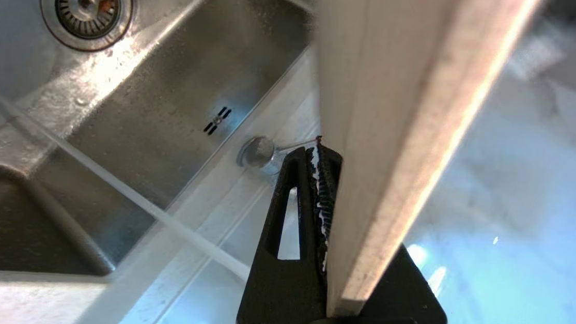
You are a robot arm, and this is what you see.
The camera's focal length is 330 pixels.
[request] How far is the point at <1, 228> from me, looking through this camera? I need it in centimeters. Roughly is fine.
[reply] approximately 34cm
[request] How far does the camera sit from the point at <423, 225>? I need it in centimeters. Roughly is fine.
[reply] approximately 52cm
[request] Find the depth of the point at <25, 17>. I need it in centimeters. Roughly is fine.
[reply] approximately 38cm
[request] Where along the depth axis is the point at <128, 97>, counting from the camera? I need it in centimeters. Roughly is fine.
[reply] approximately 51cm
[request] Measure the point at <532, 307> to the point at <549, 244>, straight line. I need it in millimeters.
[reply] approximately 99mm
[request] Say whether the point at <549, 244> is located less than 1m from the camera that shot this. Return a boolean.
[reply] true
